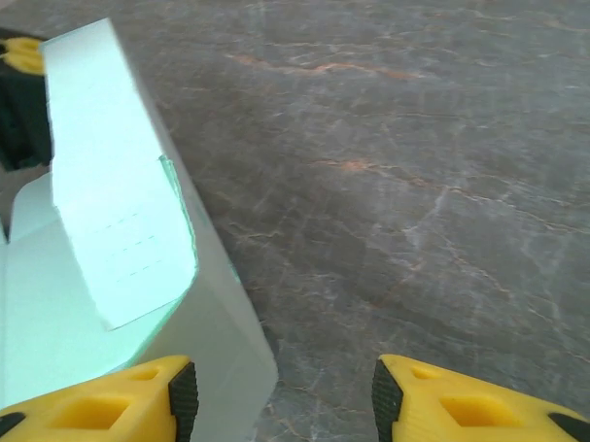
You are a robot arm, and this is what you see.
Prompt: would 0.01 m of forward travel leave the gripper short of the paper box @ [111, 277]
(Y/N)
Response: Y

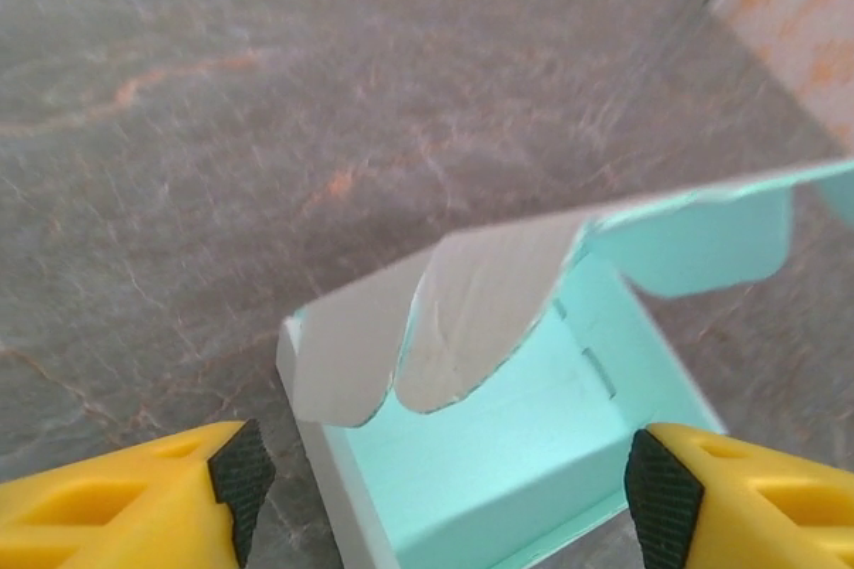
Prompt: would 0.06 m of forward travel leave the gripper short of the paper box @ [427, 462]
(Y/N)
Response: Y

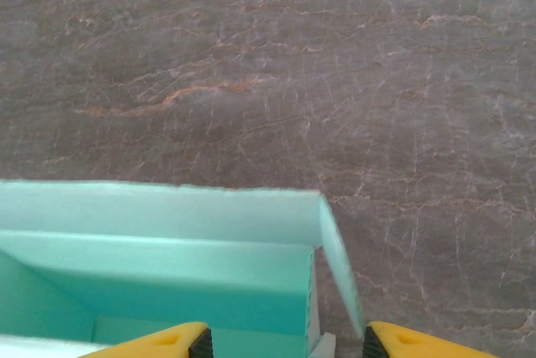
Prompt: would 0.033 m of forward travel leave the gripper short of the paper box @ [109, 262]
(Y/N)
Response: Y

